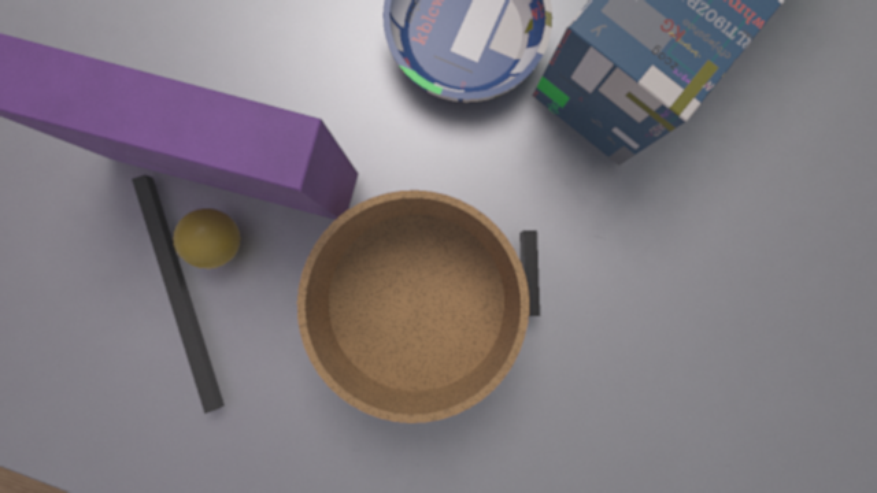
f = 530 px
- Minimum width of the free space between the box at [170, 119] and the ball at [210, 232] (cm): 1.6
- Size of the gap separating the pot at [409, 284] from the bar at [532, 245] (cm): 0.8
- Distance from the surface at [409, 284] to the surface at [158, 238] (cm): 18.4
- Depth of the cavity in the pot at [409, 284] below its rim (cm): 6.0
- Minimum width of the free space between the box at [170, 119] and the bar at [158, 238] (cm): 0.5
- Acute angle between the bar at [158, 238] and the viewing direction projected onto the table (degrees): 24
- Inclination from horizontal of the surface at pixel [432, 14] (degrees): 0
